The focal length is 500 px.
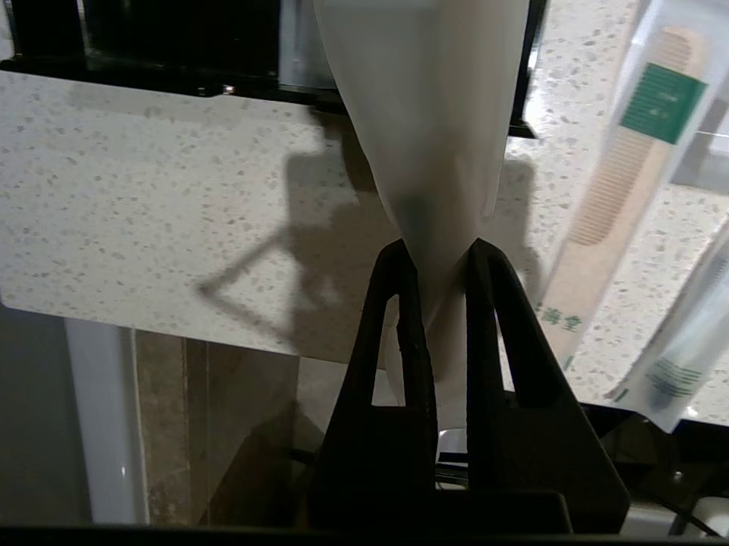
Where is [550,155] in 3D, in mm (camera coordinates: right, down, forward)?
(89, -56, 231)

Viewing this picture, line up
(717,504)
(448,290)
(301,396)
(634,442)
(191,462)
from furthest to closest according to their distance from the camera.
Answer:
1. (301,396)
2. (191,462)
3. (634,442)
4. (717,504)
5. (448,290)

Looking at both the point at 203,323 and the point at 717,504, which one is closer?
the point at 203,323

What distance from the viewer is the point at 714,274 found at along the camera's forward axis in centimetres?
23.0

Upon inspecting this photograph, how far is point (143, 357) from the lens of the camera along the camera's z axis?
2.084 ft

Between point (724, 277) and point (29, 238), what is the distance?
1.213 feet

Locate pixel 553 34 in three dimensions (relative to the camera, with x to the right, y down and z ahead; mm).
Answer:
(84, -106, 214)

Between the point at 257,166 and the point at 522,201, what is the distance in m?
0.134

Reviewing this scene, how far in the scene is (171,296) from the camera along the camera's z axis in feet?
0.953

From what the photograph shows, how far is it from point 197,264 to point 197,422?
0.487m

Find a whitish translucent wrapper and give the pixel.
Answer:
(438, 136)

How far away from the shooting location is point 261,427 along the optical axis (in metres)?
1.041

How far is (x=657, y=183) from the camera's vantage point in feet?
0.743

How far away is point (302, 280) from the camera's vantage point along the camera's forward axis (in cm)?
27.4

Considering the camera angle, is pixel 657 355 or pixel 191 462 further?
pixel 191 462

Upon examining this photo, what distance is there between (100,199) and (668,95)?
28.7 centimetres

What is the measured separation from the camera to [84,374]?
0.613 m

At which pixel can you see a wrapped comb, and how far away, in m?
[620, 189], 0.230 m

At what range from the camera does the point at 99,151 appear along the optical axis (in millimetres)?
265
